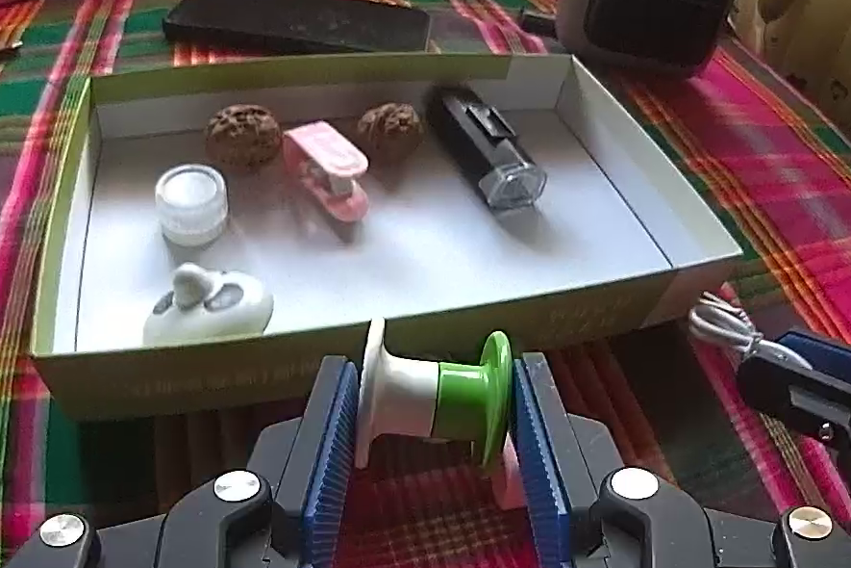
If you set aside whichever of the pink clip and the dark phone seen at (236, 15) is farther from the camera, is the dark phone what remains?
[A] yes
[B] no
Answer: [B]
Which of the dark phone or the pink clip leaves more empty space between itself and the bottom of the image?
[A] the dark phone
[B] the pink clip
Answer: [A]
To tow the dark phone toward the nearer side edge of the picture, do you pull it left?
[A] no
[B] yes
Answer: [B]
If the dark phone must leave the photo by the nearest side, which way does it travel, left or right?
[A] right
[B] left
Answer: [B]
